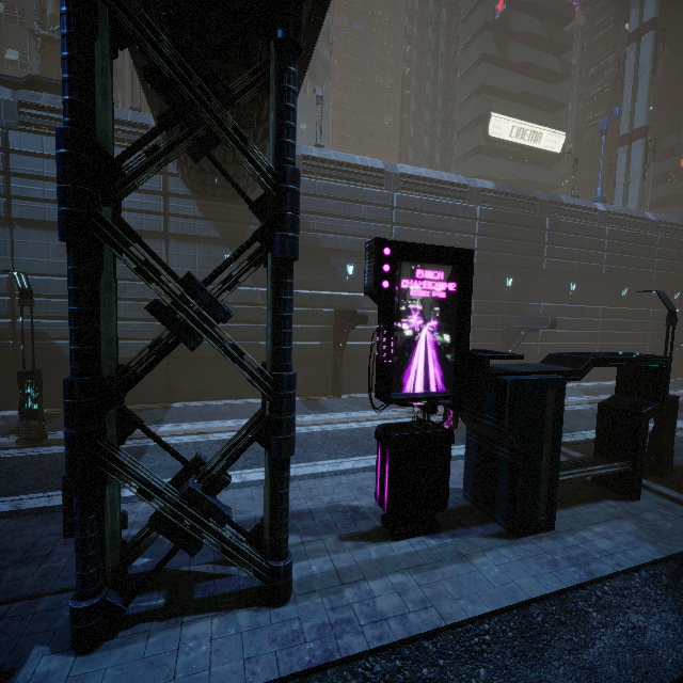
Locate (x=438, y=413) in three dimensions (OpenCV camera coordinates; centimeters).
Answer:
(468, 349, 1656)

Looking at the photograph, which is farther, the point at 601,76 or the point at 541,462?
the point at 601,76

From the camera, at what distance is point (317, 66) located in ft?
105

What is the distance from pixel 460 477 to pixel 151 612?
7941 mm

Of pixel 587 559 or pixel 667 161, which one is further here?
pixel 667 161

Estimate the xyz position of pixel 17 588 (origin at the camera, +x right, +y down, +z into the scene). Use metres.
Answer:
(-5.28, 4.02, 5.56)

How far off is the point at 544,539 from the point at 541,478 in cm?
123

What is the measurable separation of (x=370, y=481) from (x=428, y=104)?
148ft

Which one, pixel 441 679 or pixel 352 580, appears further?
pixel 352 580

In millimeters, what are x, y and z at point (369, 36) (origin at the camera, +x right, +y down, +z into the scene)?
(4845, -52193, 58500)

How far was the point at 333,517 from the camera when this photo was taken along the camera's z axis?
7805 mm

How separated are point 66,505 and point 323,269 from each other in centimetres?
1512

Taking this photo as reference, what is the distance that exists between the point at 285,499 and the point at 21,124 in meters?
19.9

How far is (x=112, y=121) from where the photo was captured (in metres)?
5.05

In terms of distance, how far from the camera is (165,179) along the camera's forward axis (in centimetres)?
1653

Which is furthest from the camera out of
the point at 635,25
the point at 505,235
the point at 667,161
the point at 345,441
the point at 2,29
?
the point at 667,161

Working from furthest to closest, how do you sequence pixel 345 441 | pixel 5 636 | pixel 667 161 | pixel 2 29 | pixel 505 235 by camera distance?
pixel 667 161, pixel 2 29, pixel 505 235, pixel 345 441, pixel 5 636

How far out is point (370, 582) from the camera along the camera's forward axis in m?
5.92

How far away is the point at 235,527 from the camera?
6199mm

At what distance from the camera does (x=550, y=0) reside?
36656mm

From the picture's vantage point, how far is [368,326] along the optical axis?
20391mm

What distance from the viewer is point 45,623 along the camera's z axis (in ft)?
16.3

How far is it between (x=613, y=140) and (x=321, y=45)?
37.8m
